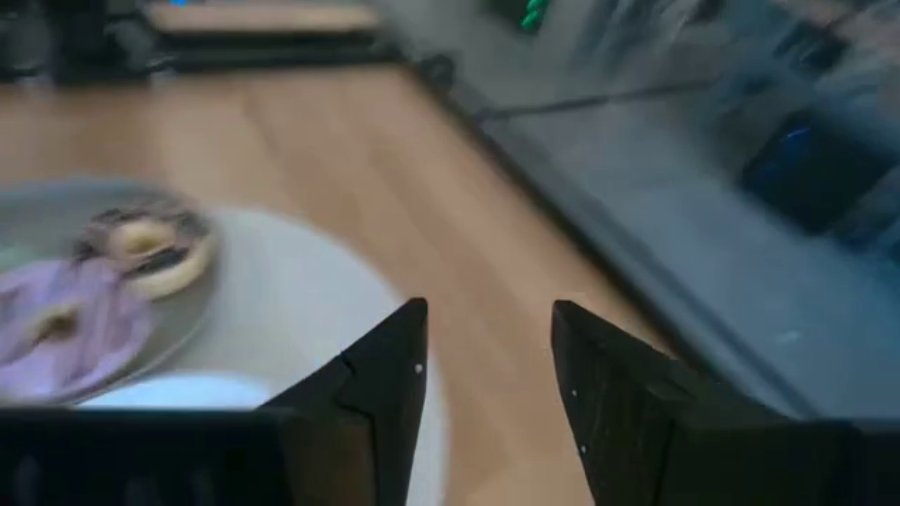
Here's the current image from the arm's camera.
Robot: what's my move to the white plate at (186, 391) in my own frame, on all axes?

In the tool frame, the white plate at (186, 391) is offset from the fingertips by 16.9cm to the left, 12.1cm down and 13.0cm forward.

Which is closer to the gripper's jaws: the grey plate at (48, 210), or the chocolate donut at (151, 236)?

Looking at the grey plate at (48, 210) and the chocolate donut at (151, 236), the one closer to the robot's fingers is the chocolate donut.

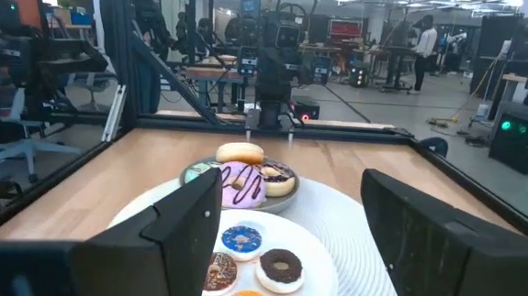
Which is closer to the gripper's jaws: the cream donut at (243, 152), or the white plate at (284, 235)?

Looking at the cream donut at (243, 152) and the white plate at (284, 235), the one closer to the robot's fingers is the white plate.

